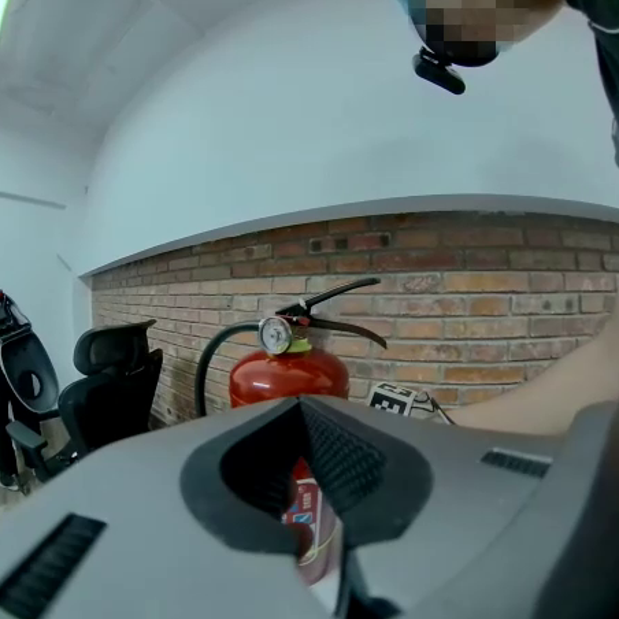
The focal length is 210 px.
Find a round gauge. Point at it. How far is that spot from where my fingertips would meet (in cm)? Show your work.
Where the fingertips would meet: at (311, 389), depth ≈ 11.0 cm
Round gauge: at (275, 334), depth ≈ 19.7 cm
Forward = object depth − fingertip depth = 19.7 − 11.0 = 8.7 cm
Right of the fingertips ≈ -2.9 cm
Down from the fingertips ≈ -1.4 cm
Straight-line distance = √(forward² + right² + down²) = √(8.7² + (-2.9)² + (-1.4)²) = 9.3 cm
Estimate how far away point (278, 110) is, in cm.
48.0
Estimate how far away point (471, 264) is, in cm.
43.1
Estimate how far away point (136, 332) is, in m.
0.578
